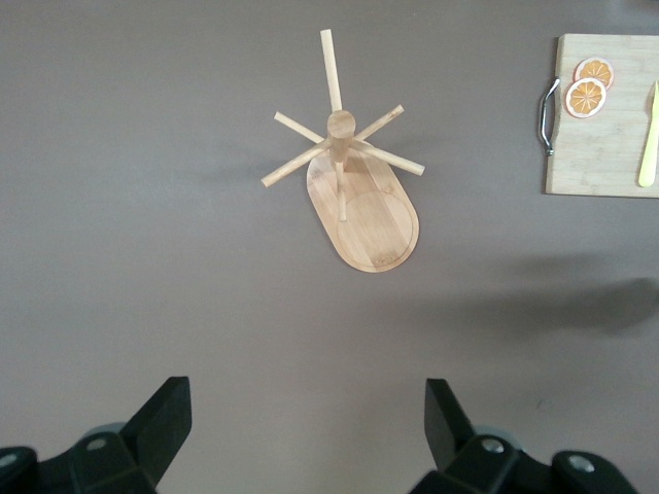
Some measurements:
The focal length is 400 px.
Quick one: depth of the spot at pixel x=492, y=223, in centimetres? Answer in JSON.
Answer:
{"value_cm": 63.7}
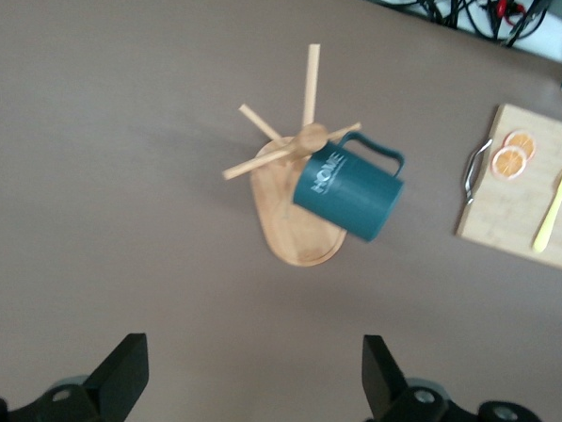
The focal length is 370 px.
Quick one: depth of the spot at pixel x=371, y=76, in centimetres? Answer in JSON.
Answer:
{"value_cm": 61.5}
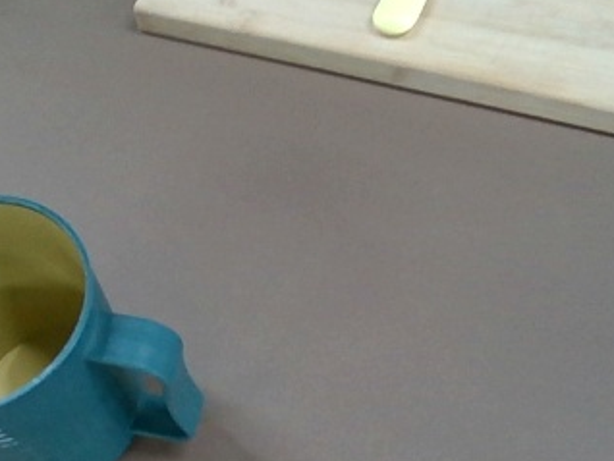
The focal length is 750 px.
Quick one: depth of the spot at pixel x=327, y=93, in centimetres? Answer in JSON.
Answer:
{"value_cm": 40.8}
